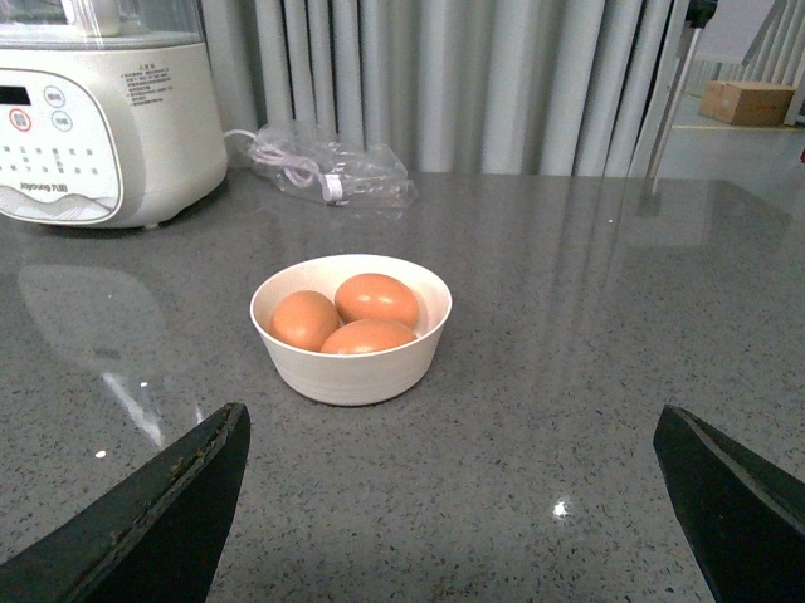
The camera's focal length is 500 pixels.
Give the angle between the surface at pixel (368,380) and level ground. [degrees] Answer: 74
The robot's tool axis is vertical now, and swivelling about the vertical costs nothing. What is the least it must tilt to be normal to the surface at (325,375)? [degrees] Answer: 74
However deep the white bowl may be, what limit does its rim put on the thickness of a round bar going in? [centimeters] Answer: 10.8
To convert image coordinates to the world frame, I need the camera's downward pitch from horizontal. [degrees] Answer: 30
